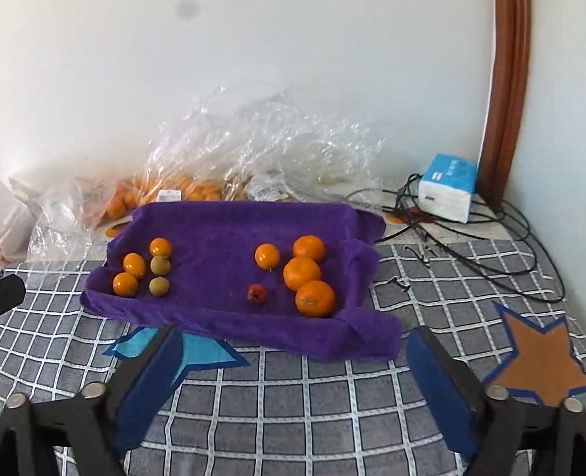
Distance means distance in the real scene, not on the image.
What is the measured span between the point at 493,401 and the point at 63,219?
1.974 ft

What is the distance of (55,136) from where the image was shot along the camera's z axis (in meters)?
0.513

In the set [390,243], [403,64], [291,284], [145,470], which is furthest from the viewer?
[403,64]

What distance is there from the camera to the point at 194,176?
51.1cm

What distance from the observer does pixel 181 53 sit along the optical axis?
44.7cm

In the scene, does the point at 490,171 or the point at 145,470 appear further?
the point at 490,171

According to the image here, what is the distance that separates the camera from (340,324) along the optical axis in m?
0.278

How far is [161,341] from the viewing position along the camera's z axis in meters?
0.089

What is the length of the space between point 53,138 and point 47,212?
0.221 metres

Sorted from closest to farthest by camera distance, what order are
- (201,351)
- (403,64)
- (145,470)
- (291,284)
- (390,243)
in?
(145,470)
(201,351)
(291,284)
(390,243)
(403,64)

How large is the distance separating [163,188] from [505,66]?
67.9 centimetres

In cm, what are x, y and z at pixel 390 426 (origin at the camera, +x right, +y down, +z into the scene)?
(8.5, 16.5, 22.2)

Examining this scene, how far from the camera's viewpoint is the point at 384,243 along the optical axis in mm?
420

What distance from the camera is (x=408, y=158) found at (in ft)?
1.857

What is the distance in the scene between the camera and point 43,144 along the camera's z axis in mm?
519

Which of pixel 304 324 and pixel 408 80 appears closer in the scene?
pixel 304 324

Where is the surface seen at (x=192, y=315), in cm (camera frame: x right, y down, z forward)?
(-10.4, 8.1, 29.9)

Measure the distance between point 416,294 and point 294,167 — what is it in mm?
286

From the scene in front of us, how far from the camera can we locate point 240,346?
0.995 ft

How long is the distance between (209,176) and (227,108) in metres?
0.128

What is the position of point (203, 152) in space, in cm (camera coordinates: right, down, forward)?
(-15.8, -15.2, 51.2)

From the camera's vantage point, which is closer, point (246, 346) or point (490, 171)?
point (246, 346)

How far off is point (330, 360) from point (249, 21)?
51.9 centimetres
